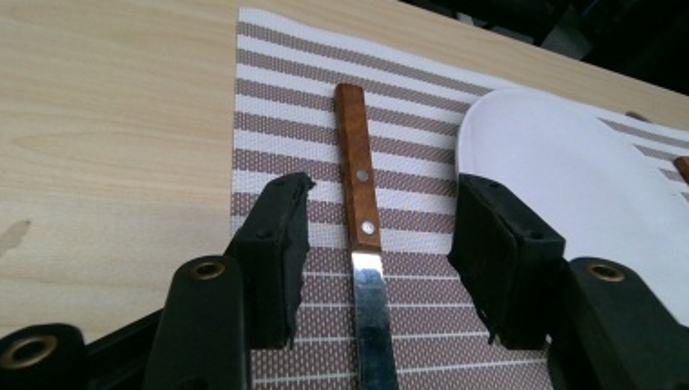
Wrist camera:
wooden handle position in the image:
(356, 164)
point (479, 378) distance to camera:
16.1 centimeters
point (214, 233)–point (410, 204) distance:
9.5 centimeters
